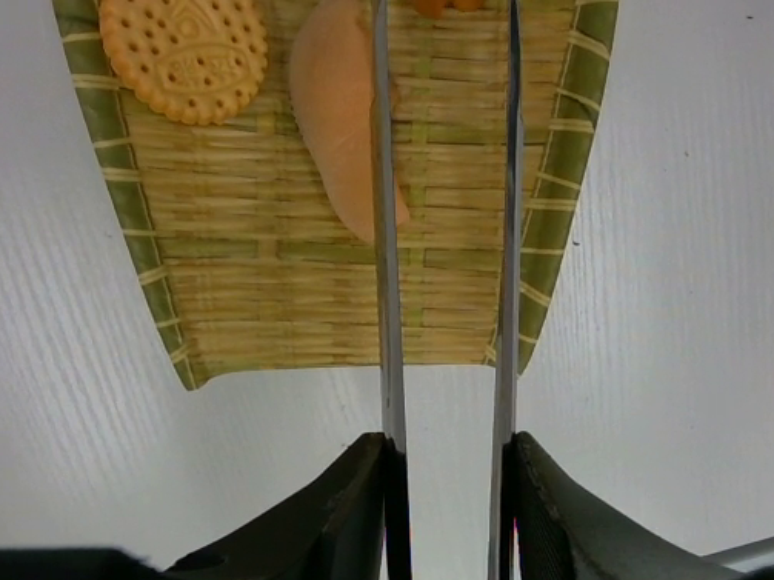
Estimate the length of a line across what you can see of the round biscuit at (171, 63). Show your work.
True size ≈ 4.6 cm
Opposite edges: (110, 63), (266, 63)
Size in pixels = 266 - 110 = 156 px
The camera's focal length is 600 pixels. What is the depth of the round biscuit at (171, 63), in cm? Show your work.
Distance from the camera = focal length * true size / size in pixels = 600 * 4.6 / 156 = 17.7 cm
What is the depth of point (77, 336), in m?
0.228
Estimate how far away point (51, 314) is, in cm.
22.4
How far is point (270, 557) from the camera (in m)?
0.076
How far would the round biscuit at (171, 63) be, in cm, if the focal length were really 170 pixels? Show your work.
Distance from the camera = focal length * true size / size in pixels = 170 * 4.6 / 156 = 5.0 cm
